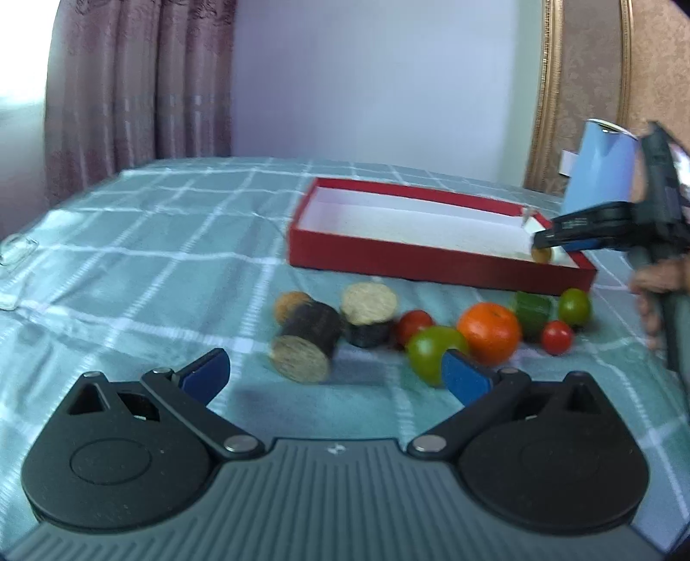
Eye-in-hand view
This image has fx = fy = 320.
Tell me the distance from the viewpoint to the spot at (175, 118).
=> 35.5 inches
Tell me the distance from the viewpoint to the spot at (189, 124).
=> 42.4 inches
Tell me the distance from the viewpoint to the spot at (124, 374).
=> 5.8 inches
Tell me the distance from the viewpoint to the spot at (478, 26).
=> 32.7 inches
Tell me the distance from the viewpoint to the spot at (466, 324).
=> 7.3 inches
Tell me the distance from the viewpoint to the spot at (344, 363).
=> 7.1 inches
